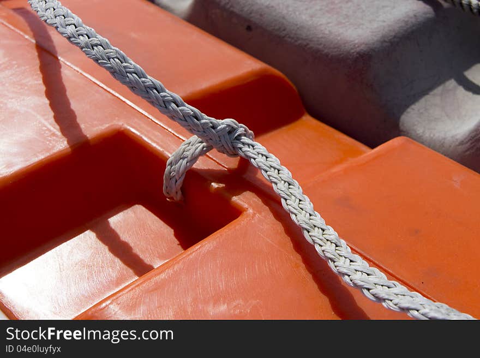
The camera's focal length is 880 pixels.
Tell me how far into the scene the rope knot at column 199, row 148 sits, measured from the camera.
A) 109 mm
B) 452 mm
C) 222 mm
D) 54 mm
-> B
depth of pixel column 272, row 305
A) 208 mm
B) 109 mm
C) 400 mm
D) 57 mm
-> C
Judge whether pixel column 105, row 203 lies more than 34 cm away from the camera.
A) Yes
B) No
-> A
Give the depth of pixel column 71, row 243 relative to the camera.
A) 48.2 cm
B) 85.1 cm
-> A
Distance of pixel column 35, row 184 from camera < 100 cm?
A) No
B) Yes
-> B
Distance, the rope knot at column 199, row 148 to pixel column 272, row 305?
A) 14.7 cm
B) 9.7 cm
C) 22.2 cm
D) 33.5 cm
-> B
